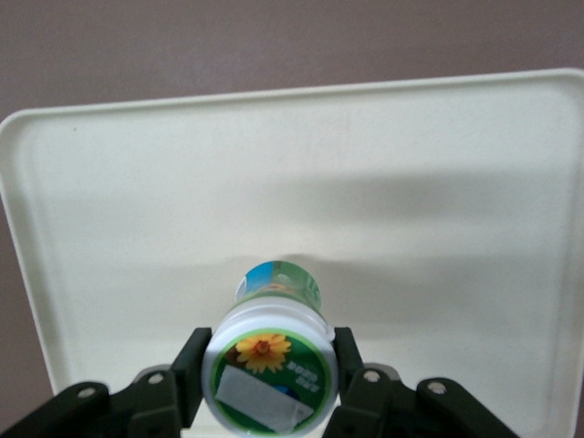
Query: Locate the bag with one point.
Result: I can't spot any bag.
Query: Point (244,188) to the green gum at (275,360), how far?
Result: 5.0 inches
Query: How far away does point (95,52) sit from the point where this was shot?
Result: 8.7 inches
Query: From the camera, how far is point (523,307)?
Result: 9.1 inches
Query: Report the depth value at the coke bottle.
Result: I don't see any coke bottle in this image.
